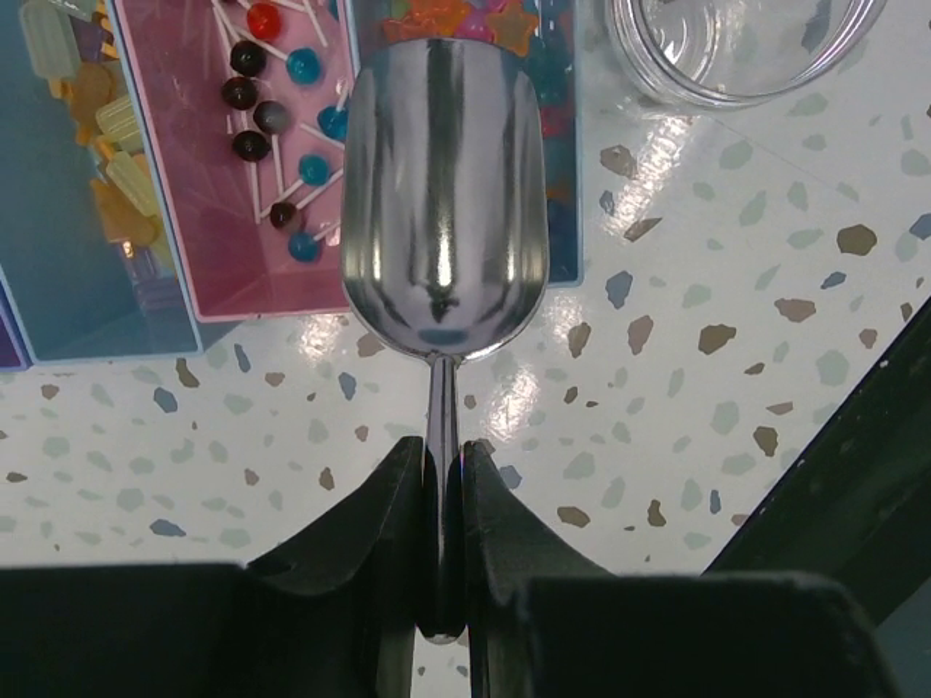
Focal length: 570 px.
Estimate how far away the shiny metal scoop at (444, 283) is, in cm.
12.0
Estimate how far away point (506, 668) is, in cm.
5.0
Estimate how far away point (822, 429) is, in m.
0.304
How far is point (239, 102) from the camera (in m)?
0.242
